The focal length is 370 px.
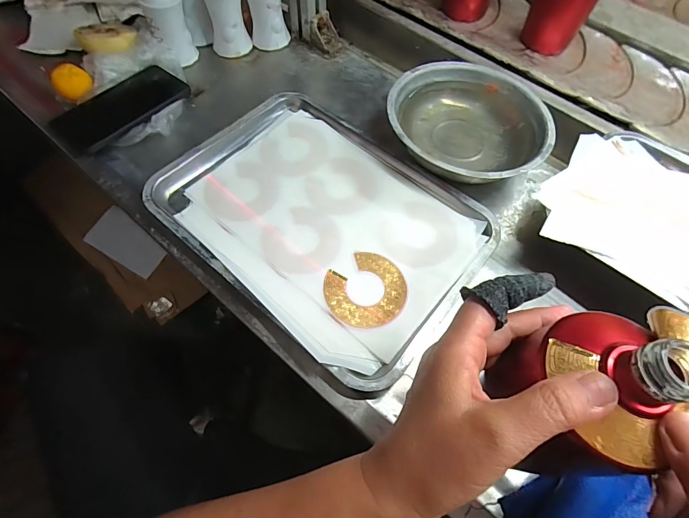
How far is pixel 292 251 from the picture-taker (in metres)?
0.395

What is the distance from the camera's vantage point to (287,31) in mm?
580

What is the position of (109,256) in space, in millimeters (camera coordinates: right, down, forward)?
(-609, -7, 955)

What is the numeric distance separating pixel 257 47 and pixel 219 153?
0.239m

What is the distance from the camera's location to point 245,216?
41.6cm

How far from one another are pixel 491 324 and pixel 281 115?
1.313 ft

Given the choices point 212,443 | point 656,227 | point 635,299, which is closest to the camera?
point 635,299

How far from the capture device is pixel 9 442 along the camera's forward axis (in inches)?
34.64

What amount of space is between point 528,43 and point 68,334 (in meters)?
1.316

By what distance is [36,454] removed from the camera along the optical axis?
94.1 centimetres

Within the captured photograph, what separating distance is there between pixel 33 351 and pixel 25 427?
0.600ft

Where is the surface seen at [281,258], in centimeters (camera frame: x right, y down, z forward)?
(-6.7, -0.1, 38.9)

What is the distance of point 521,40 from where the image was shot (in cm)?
58.2

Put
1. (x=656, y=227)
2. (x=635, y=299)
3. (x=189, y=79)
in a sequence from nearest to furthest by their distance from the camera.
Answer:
(x=635, y=299) → (x=656, y=227) → (x=189, y=79)

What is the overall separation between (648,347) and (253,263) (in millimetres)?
315

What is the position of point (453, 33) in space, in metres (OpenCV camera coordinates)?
(0.166, -0.343, 0.561)

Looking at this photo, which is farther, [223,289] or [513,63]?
[513,63]

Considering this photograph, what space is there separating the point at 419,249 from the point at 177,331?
82.5 centimetres

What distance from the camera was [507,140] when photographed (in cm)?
47.9

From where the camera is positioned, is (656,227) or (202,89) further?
(202,89)

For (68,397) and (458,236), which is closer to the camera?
(458,236)

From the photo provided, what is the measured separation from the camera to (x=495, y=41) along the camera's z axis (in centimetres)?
58.0

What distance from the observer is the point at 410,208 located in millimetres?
431
